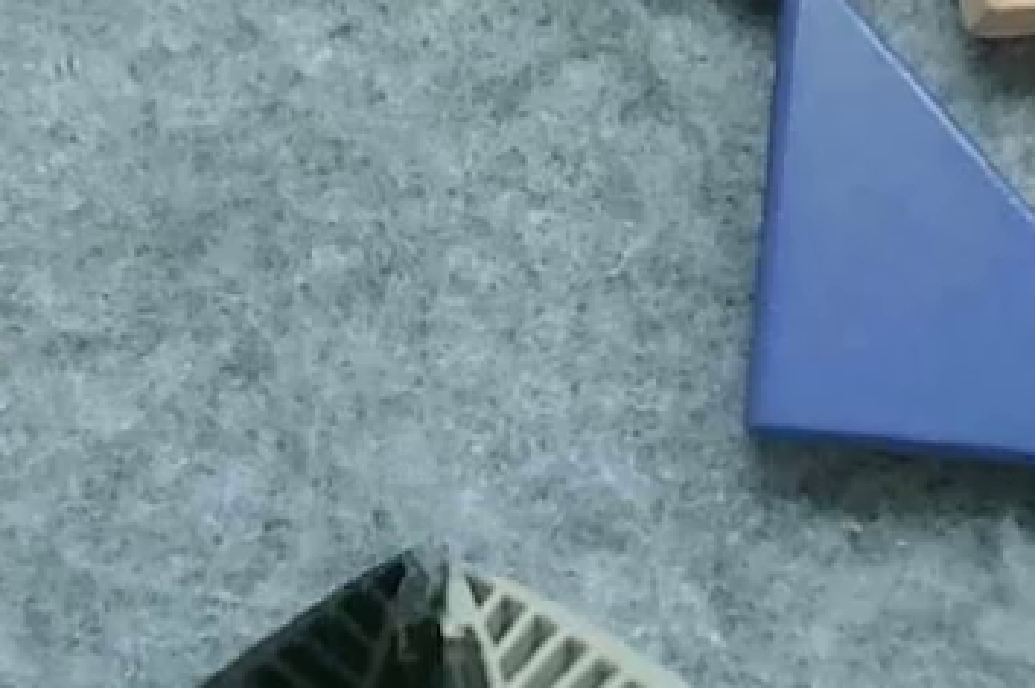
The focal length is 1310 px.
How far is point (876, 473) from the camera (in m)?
0.13
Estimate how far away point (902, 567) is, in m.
0.13
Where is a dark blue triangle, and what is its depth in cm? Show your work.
Position in the image: (931, 325)
Opposite edges: (775, 433), (1030, 211)
Apparent size = √((1030 − 775)² + (433 − 211)²) = 338 px
Real size ≈ 3.1 cm
Depth = focal length × real size ÷ apparent size = 1310 × 3.1 ÷ 338 = 12.0 cm
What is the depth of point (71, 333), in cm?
13.7
